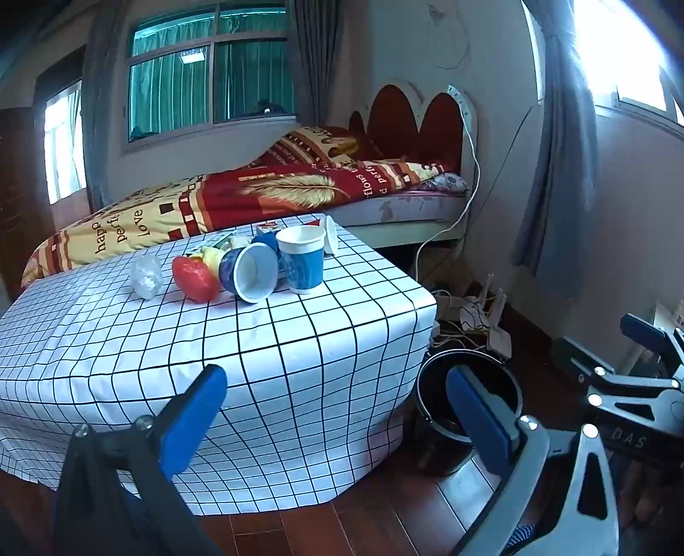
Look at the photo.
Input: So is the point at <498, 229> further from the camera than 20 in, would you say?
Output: Yes.
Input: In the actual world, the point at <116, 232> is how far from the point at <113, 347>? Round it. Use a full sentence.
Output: The segment joining the point at <116, 232> and the point at <113, 347> has a length of 23 in.
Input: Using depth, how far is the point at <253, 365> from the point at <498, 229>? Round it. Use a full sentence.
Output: The Euclidean distance from the point at <253, 365> to the point at <498, 229> measures 43 in.
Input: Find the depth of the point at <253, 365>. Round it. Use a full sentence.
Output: The point at <253, 365> appears at a camera distance of 11 in.
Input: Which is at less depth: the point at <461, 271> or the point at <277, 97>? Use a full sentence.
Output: Comparing how far the point at <461, 271> and the point at <277, 97> are from the camera, the nearer is the point at <461, 271>.
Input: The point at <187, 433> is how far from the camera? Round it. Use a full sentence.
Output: Along the camera's viewing axis, the point at <187, 433> is 3 in out.
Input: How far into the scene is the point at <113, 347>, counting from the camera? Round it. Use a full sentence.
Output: From where the picture was taken, the point at <113, 347> is about 11 in away.
